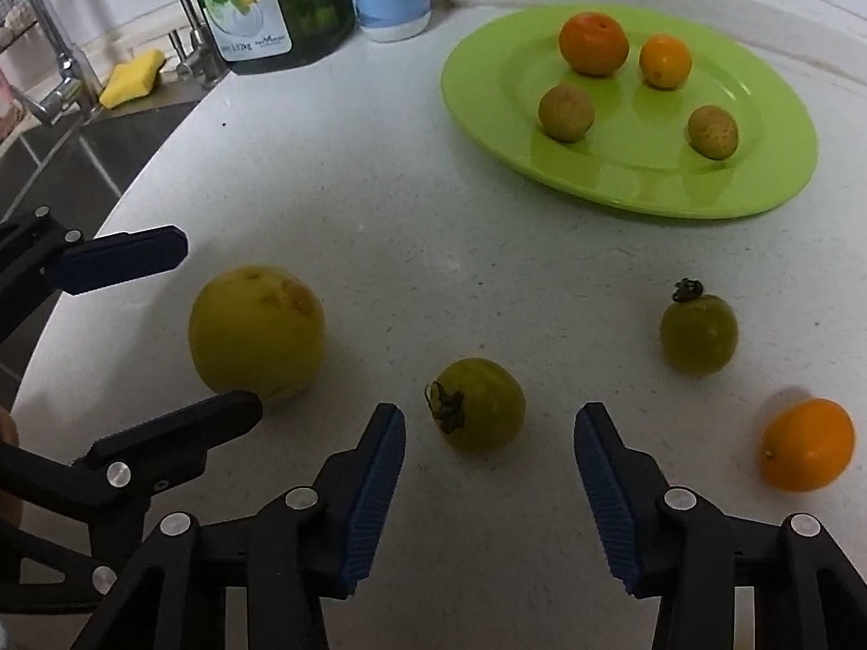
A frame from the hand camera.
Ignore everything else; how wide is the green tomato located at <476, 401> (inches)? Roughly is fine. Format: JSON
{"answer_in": 1}
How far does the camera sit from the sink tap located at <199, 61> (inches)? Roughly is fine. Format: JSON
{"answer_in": 12}
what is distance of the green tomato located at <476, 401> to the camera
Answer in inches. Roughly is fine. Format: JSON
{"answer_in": 5}
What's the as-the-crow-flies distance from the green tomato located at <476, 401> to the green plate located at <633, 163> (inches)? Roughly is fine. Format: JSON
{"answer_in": 6}
